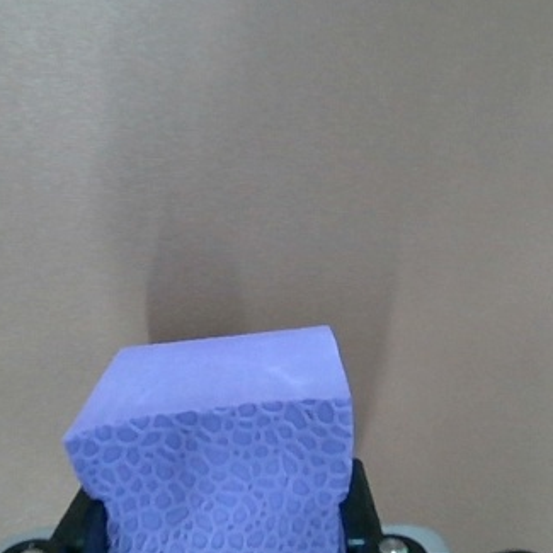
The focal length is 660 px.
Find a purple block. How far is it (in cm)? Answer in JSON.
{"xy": [211, 444], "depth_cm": 12.9}
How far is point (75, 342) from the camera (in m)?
0.21
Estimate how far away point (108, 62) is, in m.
0.20
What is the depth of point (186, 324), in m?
0.21
